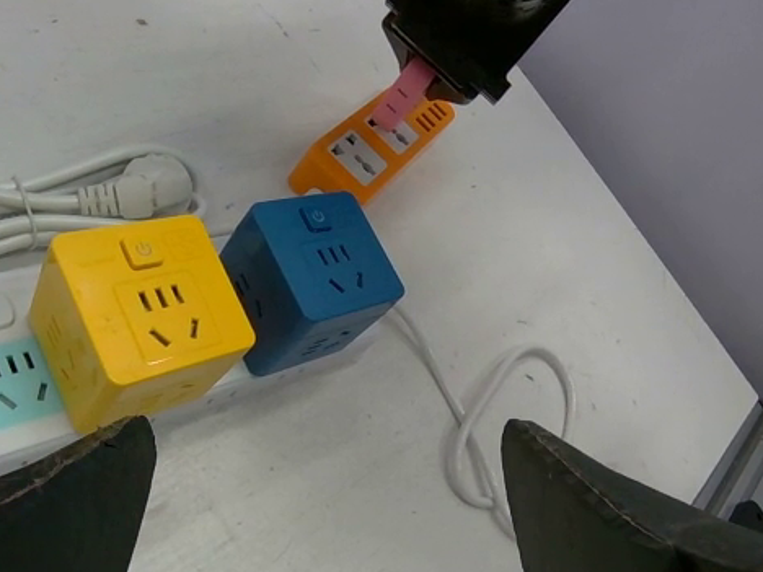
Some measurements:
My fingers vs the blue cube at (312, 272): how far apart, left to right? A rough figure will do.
Left 1 centimetre
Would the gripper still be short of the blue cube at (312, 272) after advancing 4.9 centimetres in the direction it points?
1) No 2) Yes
2
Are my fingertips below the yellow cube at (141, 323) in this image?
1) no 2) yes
2
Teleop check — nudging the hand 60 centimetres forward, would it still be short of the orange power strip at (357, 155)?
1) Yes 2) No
2
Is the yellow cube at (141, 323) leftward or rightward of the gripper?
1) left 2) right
1
